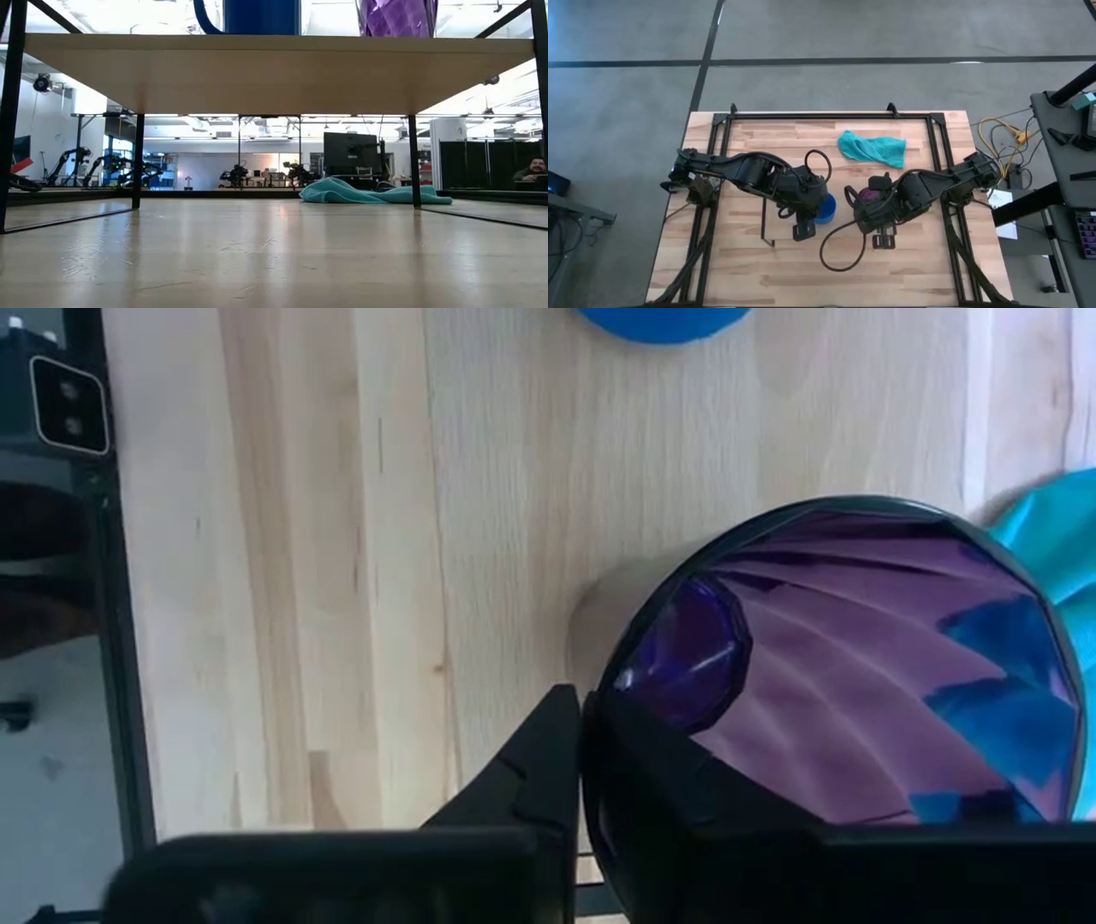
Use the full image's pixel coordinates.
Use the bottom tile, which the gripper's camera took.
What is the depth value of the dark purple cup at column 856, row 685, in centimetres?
13.6
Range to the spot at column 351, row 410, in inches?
13.2
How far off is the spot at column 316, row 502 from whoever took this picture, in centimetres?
33.9
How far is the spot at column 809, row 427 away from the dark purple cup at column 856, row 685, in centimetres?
11.0
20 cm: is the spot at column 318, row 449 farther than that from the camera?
Yep.
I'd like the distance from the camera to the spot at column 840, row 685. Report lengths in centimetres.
13.7
